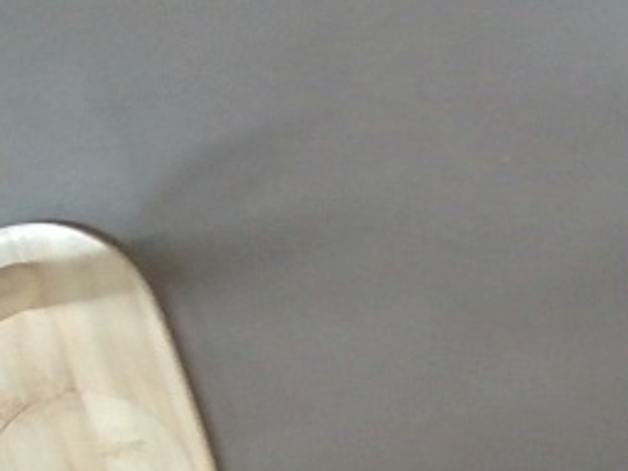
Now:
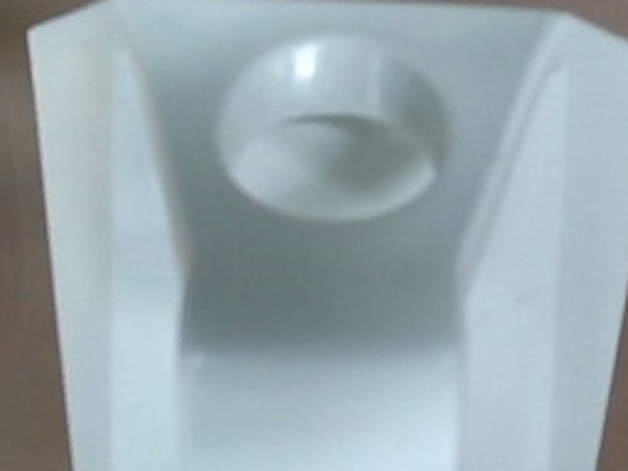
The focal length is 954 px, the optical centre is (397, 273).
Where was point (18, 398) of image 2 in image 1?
out of view
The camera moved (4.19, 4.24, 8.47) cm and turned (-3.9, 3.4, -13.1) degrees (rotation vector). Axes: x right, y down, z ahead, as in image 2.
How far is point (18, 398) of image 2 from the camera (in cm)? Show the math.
In image 1: out of view, so can't triangulate
Depth by eye ≈ 44.3 cm
